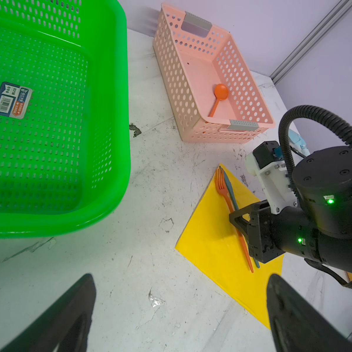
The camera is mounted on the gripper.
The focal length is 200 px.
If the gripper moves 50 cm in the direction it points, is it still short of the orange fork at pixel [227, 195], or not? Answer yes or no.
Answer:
no
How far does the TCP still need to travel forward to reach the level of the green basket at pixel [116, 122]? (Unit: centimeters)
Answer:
Close to 17.0 cm.
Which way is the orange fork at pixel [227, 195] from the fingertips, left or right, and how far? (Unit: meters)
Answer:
I'd say 0.088 m right.
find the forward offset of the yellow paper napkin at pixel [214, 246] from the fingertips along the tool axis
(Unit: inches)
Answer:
Approx. 7.1 in.
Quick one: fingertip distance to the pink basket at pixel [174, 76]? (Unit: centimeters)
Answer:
It measures 38.1 cm.
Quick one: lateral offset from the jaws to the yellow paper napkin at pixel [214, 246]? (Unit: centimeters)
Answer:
Best guess: 5.4 cm right.
